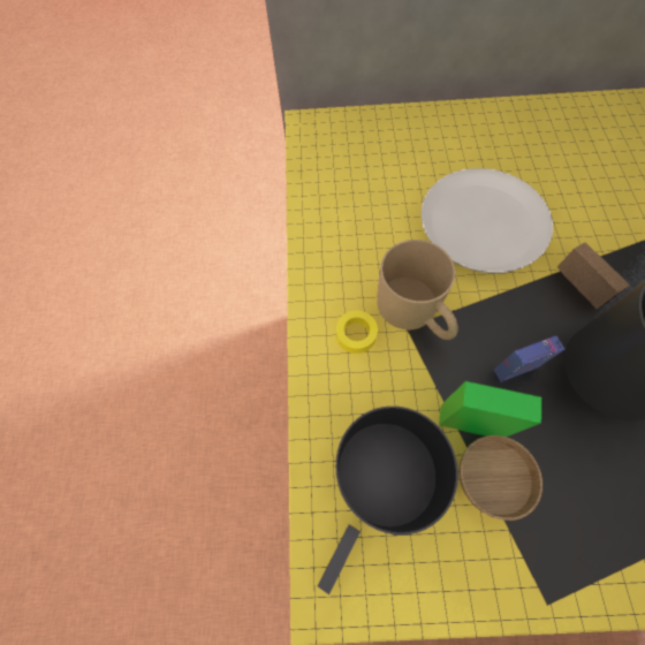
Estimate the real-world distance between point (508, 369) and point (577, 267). 6.9 in.
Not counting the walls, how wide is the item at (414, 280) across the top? 3.1 in.
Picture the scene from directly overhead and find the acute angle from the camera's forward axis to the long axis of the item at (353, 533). 35 deg.
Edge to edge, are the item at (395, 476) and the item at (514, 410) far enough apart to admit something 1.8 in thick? No.
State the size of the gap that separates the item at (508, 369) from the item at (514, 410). 1.7 in.
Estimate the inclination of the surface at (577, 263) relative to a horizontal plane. 90 deg.
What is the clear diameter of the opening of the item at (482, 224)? 6.8 in.
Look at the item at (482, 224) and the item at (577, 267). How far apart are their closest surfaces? 1.0 in.
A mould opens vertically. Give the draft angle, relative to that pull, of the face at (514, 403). 90 deg.
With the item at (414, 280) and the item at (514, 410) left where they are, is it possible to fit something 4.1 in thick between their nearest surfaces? No.
